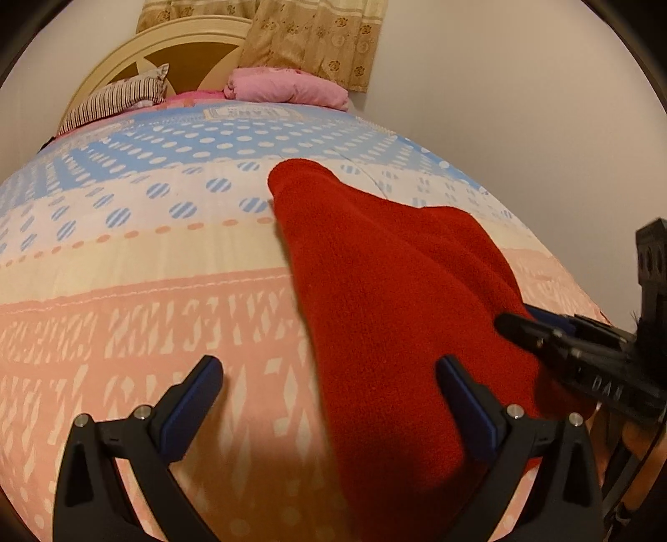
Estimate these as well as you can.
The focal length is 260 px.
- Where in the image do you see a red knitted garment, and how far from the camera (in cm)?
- (387, 300), 12 cm
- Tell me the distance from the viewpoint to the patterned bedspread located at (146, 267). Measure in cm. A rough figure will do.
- 16 cm
